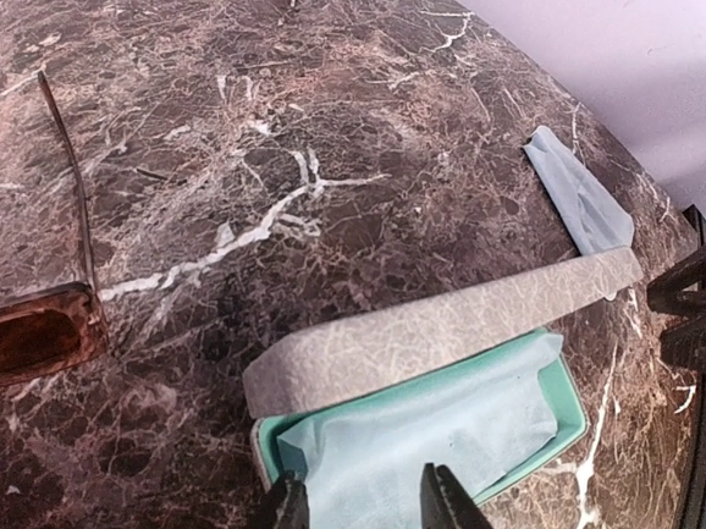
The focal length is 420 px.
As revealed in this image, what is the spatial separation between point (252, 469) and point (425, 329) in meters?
0.094

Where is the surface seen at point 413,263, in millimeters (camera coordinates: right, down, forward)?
(31, -1, 215)

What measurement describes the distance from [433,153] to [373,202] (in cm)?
7.0

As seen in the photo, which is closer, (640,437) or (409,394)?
(409,394)

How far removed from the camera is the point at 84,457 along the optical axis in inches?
4.66

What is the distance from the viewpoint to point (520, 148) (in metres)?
0.315

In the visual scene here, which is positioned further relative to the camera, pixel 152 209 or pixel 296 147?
pixel 296 147

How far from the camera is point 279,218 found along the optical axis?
198mm

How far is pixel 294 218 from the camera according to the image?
0.201 meters

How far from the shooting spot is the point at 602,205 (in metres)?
0.325

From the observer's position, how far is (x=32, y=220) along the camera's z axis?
5.85 inches

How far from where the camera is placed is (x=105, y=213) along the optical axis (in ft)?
0.541

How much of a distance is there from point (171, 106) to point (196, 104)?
0.014m

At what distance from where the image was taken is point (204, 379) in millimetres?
150

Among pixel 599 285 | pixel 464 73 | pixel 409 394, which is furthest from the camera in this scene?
pixel 464 73

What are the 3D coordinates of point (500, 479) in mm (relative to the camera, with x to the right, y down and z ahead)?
(64, 93, 158)

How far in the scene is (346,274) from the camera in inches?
7.74

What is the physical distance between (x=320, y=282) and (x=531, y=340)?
0.102 metres

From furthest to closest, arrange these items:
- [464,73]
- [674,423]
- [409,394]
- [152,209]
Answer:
[464,73] > [674,423] > [152,209] > [409,394]

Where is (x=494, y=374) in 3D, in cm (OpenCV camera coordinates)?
(6.2, 4.9, 17.4)

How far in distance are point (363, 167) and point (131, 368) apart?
0.161m

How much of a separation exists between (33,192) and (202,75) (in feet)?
0.403

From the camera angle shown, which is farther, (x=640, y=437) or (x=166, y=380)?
(x=640, y=437)
